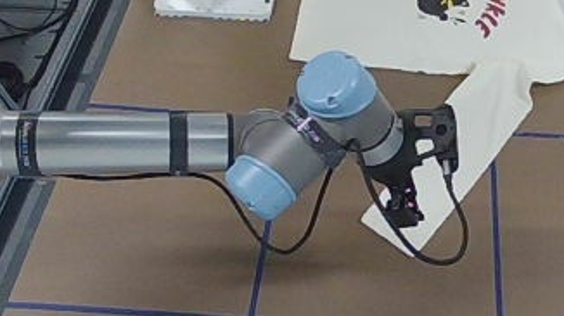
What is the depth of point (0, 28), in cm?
242.5
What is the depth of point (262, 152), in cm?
67.1
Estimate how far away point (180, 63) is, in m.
1.34
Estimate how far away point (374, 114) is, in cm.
69.1
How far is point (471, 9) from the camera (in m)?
1.43
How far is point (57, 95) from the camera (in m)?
2.27
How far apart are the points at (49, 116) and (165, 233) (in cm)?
42.1
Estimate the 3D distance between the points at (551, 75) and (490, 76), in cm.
12.3
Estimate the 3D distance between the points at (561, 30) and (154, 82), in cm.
87.0
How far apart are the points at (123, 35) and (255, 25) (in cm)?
28.0
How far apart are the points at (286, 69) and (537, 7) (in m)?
0.58
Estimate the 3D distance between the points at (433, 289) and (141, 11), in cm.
89.9
